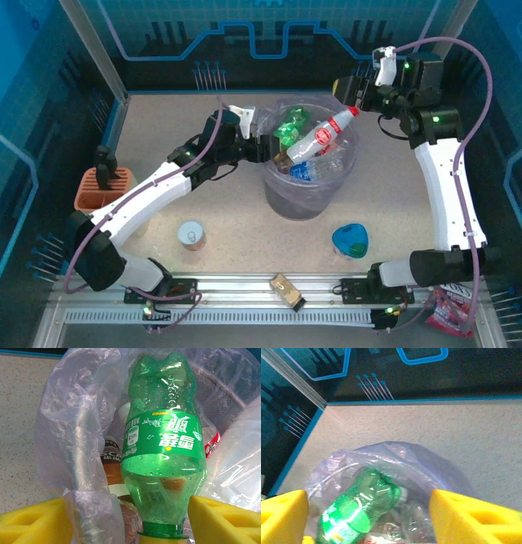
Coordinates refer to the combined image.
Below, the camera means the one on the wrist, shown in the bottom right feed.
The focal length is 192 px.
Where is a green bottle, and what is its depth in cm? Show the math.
Position in the image: (355, 510)
Opposite edges: (339, 496), (372, 527)
Size in the image = sqrt((372 - 339)^2 + (527 - 496)^2) = 45 px
True size ≈ 5.8 cm
Depth = focal length * true size / size in the image = 192 * 5.8 / 45 = 24.7 cm
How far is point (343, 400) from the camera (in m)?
0.927
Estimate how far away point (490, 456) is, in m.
0.449
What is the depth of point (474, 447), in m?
0.480
